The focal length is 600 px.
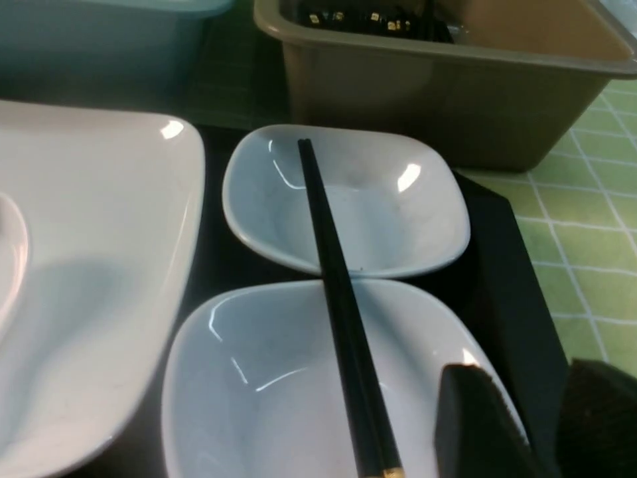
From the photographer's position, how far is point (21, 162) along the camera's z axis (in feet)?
1.11

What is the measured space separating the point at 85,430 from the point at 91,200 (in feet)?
0.46

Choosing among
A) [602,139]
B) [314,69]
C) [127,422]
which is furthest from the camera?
[602,139]

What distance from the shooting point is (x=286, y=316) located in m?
0.26

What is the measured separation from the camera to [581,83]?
348 millimetres

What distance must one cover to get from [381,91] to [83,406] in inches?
9.03

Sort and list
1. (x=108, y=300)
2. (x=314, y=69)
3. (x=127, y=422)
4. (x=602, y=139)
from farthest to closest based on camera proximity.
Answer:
(x=602, y=139) → (x=314, y=69) → (x=108, y=300) → (x=127, y=422)

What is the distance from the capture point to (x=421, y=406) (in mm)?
246

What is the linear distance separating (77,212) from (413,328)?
0.18 metres

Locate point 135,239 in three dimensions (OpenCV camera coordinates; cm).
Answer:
(-9.3, 0.0, 30.5)

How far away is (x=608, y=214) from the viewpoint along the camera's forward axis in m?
0.40

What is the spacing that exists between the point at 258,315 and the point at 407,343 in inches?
2.59

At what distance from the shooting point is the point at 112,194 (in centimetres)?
32.7

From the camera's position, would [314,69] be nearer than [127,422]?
No

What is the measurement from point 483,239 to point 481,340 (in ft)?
0.19

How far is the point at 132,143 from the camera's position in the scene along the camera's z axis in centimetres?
35.2

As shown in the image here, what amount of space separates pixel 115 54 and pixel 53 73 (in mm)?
45

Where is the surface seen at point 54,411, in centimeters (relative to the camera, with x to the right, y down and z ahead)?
(-10.2, 6.7, 23.1)

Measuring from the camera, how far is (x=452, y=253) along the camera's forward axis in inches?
11.64

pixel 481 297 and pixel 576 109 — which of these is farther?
pixel 576 109

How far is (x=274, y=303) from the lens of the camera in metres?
0.26

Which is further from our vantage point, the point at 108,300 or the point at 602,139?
the point at 602,139

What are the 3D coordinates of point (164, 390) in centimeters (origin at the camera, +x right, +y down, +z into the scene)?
(-5.9, 5.8, 22.8)
